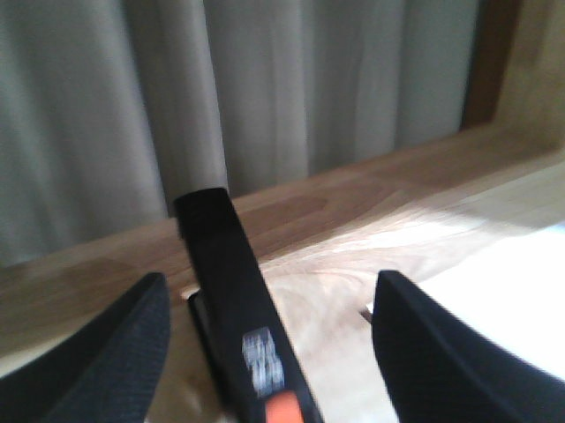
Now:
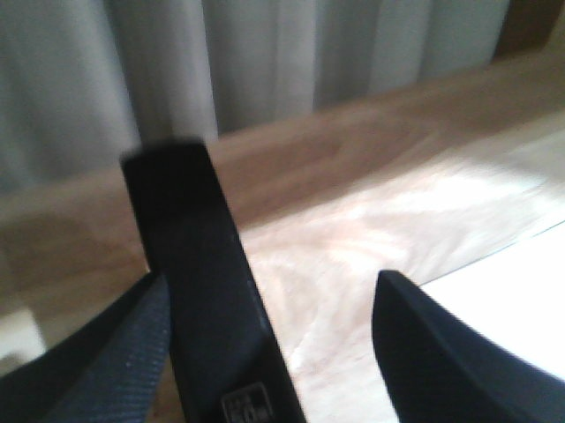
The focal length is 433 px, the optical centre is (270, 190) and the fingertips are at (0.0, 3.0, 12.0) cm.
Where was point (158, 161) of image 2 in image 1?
[196, 202]
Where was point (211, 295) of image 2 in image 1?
[234, 283]
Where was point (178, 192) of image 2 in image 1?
[210, 220]
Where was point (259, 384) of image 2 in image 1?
[266, 328]
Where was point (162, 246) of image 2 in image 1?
[201, 254]
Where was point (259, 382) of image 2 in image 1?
[266, 327]
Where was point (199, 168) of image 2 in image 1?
[223, 206]
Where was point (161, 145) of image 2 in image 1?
[198, 191]
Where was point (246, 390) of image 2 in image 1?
[258, 331]
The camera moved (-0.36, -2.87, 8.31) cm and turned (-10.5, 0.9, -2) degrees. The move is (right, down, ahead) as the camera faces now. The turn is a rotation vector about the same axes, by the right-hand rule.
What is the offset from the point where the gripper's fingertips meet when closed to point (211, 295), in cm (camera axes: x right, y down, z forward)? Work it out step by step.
Match in image 1: (234, 283)
Lens distortion: small
Corrected for the turn = (234, 283) rotated by (10.5, -0.9, 2) degrees = (226, 201)
Parallax in y = 201 - 295 = -94 px
Pixels from centre = 201 - 190 = 11 px
Depth = (focal length × move down - pixels from centre × move ahead) / parallax = (433 × (-2.87) - 11 × 8.31) / (-94) = (-1242.71 - 91.41) / (-94) = -1334.12 / (-94) = 14.2 cm
Right of the camera = (x - centre x) × depth / focal length = (211 - 270) × 14.2 / 433 = -1.9 cm
Down from the camera = (y - centre y) × depth / focal length = (295 - 190) × 14.2 / 433 = 3.4 cm
From the fingertips = (right, down, depth) - fingertips = (-1.9, 3.4, 14.2) - (0.0, 3.0, 12.0) = (-1.9, 0.4, 2.2) cm
Would the fingertips close on that exact spot? no
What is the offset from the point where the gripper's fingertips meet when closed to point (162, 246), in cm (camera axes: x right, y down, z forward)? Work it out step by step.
Match in image 1: (201, 254)
Lens distortion: small
Corrected for the turn = (201, 254) rotated by (10.5, -0.9, 2) degrees = (194, 172)
Parallax in y = 172 - 246 = -74 px
Pixels from centre = 172 - 190 = -18 px
Depth = (focal length × move down - pixels from centre × move ahead) / parallax = (433 × (-2.87) - (-18) × 8.31) / (-74) = (-1242.71 - (-149.58)) / (-74) = -1093.13 / (-74) = 14.8 cm
Right of the camera = (x - centre x) × depth / focal length = (162 - 270) × 14.8 / 433 = -3.7 cm
Down from the camera = (y - centre y) × depth / focal length = (246 - 190) × 14.8 / 433 = 1.9 cm
From the fingertips = (right, down, depth) - fingertips = (-3.7, 1.9, 14.8) - (0.0, 3.0, 12.0) = (-3.7, -1.1, 2.8) cm
Would the fingertips close on that exact spot? no
